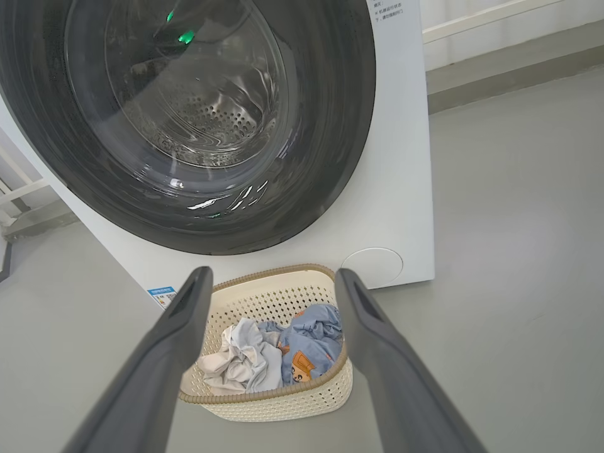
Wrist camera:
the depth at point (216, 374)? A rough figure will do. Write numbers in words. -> Forty-nine centimetres
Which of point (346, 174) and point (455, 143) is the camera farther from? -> Point (455, 143)
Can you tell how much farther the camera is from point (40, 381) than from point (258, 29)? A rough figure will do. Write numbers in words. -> Thirty-five centimetres
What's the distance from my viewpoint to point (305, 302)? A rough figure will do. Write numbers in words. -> Fifty-eight centimetres
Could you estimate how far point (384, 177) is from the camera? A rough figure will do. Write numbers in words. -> Forty-five centimetres
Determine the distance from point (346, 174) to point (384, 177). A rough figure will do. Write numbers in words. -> Nine centimetres
